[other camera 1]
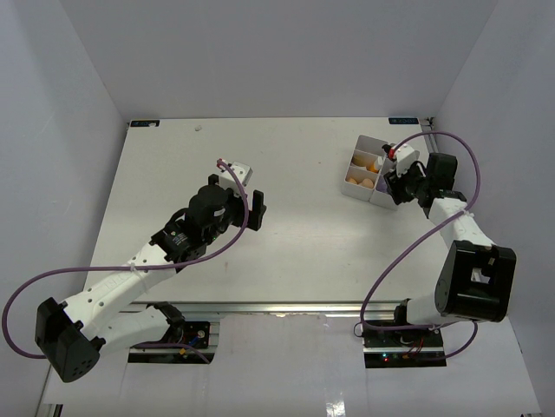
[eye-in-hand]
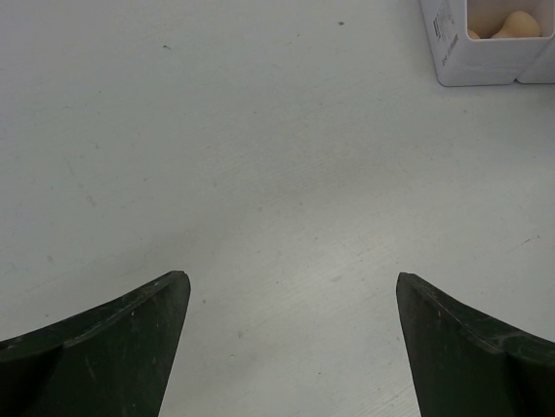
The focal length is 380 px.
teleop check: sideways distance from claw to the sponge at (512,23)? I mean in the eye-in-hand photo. 0.217 m to the right
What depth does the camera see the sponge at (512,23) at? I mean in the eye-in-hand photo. 0.390 m
